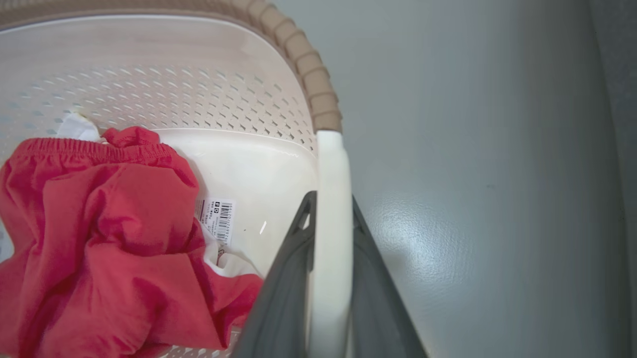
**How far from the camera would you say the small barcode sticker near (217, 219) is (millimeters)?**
About 220 mm from the camera.

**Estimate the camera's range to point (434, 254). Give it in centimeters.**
Roughly 19.5 cm from the viewpoint.

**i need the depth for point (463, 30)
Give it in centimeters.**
Approximately 21.6 cm.

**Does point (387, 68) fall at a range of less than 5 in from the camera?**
no

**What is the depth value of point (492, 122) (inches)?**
Its depth is about 7.9 in.

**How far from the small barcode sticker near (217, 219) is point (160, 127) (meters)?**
Close to 0.098 m.

